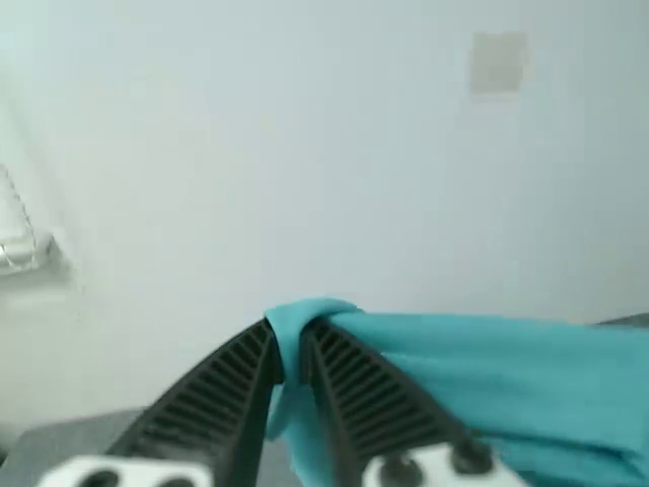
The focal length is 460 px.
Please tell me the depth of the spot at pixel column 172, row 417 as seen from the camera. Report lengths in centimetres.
about 8.8 cm
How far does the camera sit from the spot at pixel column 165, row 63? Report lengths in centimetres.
about 46.6 cm
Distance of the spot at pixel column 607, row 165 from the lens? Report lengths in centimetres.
about 54.7 cm
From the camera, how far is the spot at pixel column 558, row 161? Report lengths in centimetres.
about 54.7 cm
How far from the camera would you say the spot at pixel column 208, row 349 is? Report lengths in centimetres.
about 62.0 cm
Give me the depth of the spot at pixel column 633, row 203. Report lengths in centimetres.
about 56.6 cm
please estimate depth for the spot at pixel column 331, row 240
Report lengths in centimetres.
about 56.9 cm
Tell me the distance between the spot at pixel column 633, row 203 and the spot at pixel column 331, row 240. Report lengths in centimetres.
about 37.5 cm
